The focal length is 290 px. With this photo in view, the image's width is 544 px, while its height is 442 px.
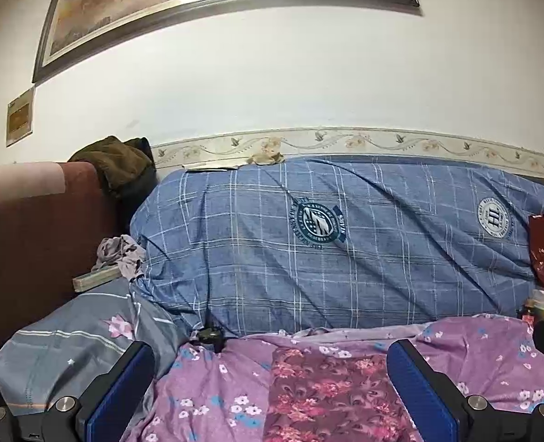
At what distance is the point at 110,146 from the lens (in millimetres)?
868

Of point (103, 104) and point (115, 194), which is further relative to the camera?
point (103, 104)

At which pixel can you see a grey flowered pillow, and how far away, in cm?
[70, 351], 40.4 cm

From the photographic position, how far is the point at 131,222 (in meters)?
0.899

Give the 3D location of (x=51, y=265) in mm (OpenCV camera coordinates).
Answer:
(-561, 92, 580)

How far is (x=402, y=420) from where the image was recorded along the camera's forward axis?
0.352 m

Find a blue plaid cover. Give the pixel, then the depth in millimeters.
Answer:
(360, 258), 755 millimeters

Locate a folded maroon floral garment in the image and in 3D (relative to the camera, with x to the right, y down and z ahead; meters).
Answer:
(331, 415), at (0.101, 0.314, 0.392)

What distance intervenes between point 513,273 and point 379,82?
0.837 meters

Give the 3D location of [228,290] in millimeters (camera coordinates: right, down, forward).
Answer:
(-118, 185, 764)

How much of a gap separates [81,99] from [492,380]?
5.505 feet

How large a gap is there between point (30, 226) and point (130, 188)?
39.8 cm

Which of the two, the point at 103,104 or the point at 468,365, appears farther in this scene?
the point at 103,104

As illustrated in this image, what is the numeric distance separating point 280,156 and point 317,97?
0.291 meters

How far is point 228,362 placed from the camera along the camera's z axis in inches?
22.10

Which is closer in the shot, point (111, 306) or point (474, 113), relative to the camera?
point (111, 306)

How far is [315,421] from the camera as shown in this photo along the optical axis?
38.3 centimetres

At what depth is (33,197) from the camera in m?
0.525

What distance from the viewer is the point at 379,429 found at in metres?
0.346

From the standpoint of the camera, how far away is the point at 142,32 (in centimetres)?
98.0
